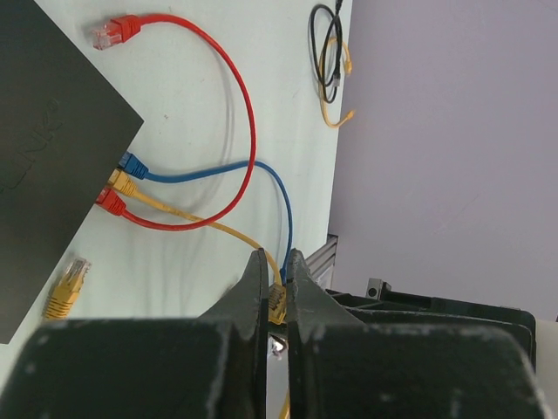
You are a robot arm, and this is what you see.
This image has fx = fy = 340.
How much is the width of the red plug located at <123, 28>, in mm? 16 mm
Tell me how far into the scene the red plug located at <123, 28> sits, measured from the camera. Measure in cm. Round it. 23 cm
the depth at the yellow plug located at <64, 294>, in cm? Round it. 23 cm
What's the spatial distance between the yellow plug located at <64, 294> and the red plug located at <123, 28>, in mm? 184 mm
